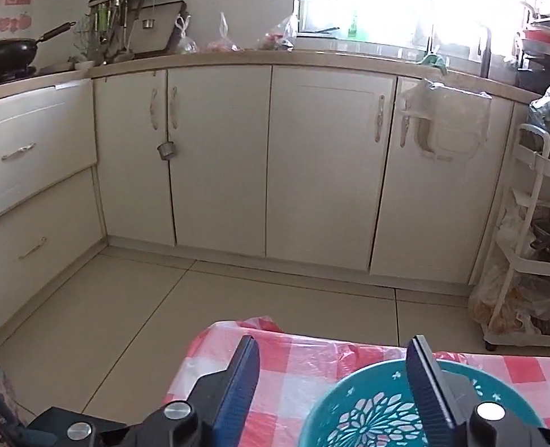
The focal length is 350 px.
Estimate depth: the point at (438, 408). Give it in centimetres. about 7.1 centimetres
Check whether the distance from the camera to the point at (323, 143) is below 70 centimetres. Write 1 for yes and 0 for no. 0
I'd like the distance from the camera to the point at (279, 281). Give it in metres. about 1.254 metres
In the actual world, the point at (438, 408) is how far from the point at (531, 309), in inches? about 42.3 inches
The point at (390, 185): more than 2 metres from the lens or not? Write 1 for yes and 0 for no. 0
